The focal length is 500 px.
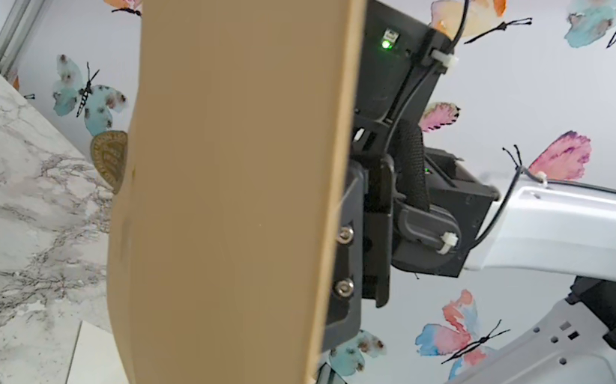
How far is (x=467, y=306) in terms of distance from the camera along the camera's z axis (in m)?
0.779

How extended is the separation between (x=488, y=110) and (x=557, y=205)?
41.3cm

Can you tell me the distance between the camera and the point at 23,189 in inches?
24.14

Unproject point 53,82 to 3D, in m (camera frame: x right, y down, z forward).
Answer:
(-0.455, -0.183, 0.851)

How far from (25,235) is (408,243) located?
47.3 cm

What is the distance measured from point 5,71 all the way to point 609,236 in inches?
35.55

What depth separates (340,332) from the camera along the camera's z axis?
18.3 cm

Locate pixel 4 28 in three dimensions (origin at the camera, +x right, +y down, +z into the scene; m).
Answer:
(-0.519, -0.263, 0.805)

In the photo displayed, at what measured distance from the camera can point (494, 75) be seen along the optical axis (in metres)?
0.717

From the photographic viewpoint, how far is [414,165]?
0.278m

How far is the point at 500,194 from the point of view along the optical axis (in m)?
0.331

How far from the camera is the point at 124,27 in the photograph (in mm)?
805

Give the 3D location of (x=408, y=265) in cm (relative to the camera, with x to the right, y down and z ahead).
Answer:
(5.3, 3.8, 28.6)

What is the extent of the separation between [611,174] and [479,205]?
0.490 m

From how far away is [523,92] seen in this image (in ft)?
2.340

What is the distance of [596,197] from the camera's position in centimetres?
35.6

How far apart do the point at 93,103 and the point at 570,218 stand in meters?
0.754

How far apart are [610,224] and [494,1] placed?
0.435 m
